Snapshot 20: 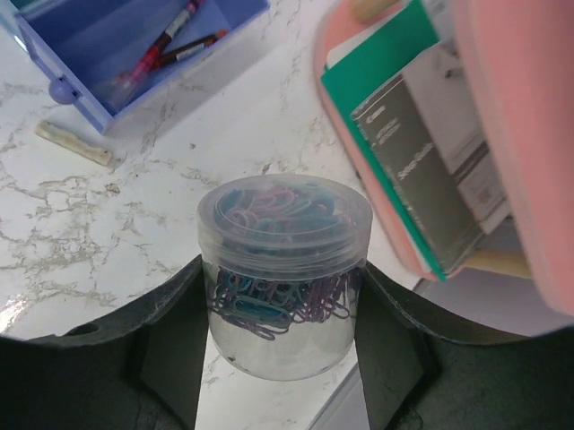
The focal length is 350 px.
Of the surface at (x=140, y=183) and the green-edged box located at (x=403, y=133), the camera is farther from the green-edged box located at (x=403, y=133).
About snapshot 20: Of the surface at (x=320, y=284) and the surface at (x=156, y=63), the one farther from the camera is the surface at (x=156, y=63).
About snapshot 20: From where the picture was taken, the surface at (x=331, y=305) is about 10.6 centimeters away.
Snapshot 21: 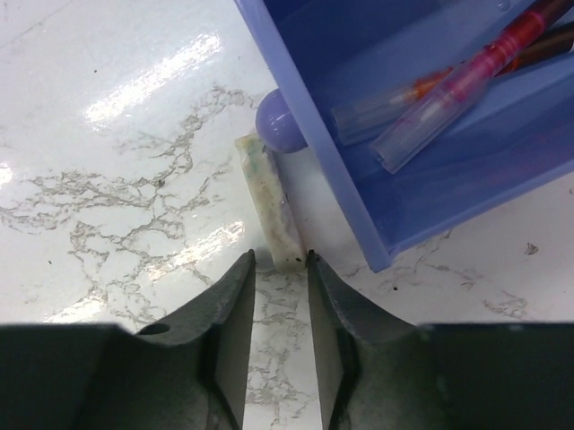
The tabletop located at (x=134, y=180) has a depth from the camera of 14.9 centimeters.
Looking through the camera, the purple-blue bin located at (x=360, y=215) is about 7.1 centimeters away.
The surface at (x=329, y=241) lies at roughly 15.0 centimeters from the camera.
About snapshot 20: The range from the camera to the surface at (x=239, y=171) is 36.3 centimeters.
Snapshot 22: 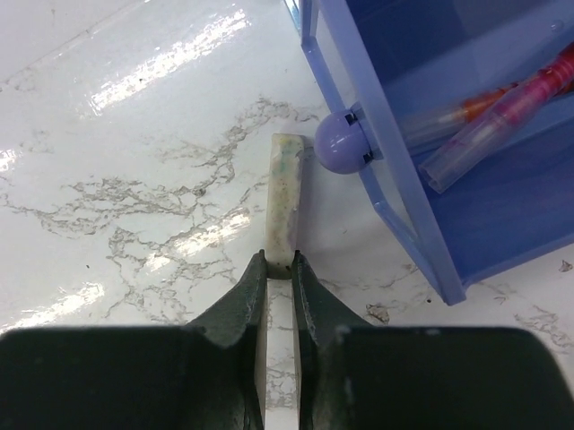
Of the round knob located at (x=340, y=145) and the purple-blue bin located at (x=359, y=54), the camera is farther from the round knob.
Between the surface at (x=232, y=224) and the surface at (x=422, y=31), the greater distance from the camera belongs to the surface at (x=232, y=224).
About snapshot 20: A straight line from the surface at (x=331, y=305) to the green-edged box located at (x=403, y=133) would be 35.9 centimeters long.
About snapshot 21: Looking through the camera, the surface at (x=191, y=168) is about 14.6 centimeters away.
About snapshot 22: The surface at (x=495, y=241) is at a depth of 9.1 centimeters.
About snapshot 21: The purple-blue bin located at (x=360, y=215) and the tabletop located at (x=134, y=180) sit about 11.2 centimeters from each other.
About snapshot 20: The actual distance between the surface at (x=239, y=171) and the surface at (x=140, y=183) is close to 9.8 centimeters.
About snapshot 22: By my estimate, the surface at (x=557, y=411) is 3.0 centimeters from the camera.
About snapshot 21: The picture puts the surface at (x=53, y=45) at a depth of 13.8 centimeters.
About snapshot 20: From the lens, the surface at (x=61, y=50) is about 27.8 centimeters away.
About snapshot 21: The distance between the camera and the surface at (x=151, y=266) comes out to 15.7 centimeters.
